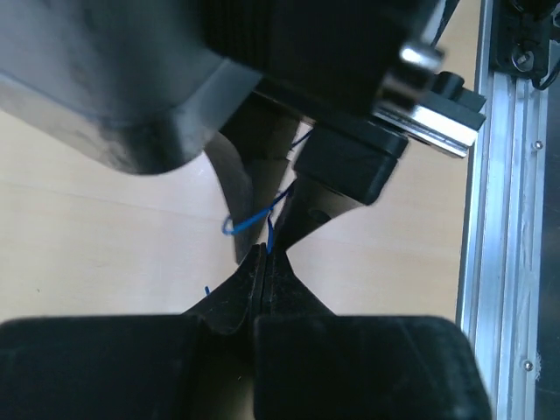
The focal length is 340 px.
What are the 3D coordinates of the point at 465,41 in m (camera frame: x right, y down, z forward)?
(0.212, -0.201, 0.392)

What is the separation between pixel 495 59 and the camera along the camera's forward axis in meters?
0.385

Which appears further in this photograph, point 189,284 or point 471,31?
point 471,31

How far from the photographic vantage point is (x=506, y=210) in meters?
0.373

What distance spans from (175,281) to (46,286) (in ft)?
0.348

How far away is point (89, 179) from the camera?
1.000 ft

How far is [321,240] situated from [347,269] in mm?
39

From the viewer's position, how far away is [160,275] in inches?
12.00

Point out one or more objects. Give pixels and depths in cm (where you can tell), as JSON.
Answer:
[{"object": "metal rail", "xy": [503, 219], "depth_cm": 37.1}, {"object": "thin blue strand", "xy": [254, 219]}]

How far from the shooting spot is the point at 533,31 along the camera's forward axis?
1.293 feet

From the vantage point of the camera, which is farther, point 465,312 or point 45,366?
point 465,312

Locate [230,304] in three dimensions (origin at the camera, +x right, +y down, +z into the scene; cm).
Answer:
(-1.3, 2.2, 8.4)

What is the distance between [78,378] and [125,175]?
0.311m

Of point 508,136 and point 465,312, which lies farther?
point 508,136

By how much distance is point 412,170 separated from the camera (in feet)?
1.181

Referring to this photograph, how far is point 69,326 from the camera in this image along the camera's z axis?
0.034 meters

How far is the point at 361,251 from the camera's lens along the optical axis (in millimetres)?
340

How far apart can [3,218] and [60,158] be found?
0.068 meters
